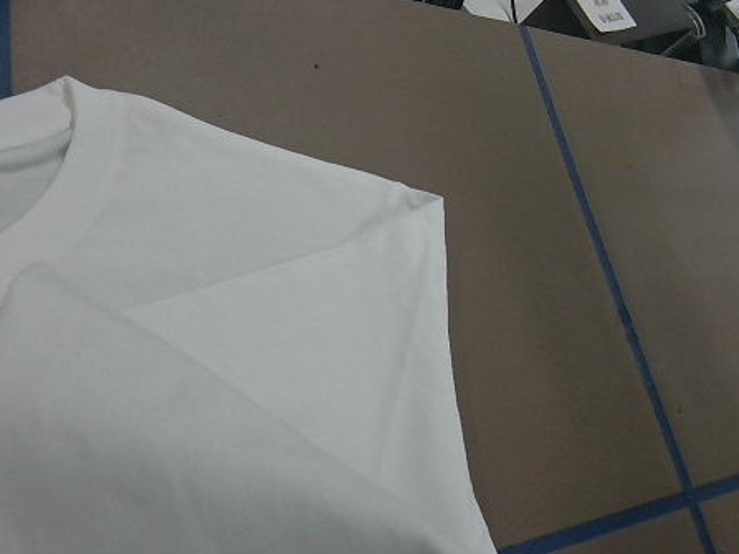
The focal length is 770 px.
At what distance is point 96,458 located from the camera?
1.097 ft

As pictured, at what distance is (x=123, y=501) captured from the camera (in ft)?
1.095

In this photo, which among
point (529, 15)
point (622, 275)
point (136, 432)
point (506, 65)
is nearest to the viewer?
point (136, 432)

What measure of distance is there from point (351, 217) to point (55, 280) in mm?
168

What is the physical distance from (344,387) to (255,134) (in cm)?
15.8

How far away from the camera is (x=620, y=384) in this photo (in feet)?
1.694

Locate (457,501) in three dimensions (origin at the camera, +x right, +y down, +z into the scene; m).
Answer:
(0.047, 0.120, 0.414)

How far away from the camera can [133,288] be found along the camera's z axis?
0.379 metres

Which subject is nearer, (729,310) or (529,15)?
(729,310)

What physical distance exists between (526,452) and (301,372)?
148 millimetres

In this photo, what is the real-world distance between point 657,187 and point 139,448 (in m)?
0.477

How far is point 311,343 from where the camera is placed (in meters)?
0.412

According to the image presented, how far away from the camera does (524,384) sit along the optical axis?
1.559 feet

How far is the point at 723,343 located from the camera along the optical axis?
23.32 inches

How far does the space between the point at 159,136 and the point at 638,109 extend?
1.459ft

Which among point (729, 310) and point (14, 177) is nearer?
point (14, 177)

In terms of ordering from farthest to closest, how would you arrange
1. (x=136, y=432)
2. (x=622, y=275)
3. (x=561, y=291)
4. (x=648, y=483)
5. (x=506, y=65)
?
(x=506, y=65) > (x=622, y=275) > (x=561, y=291) > (x=648, y=483) > (x=136, y=432)

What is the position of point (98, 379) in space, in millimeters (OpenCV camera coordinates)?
(-118, 45, 349)

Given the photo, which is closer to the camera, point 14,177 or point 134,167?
point 14,177

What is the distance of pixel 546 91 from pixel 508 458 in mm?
314

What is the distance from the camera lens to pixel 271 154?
0.452 m

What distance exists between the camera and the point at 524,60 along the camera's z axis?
0.619m

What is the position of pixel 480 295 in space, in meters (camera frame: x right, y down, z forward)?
(0.071, 0.012, 0.487)
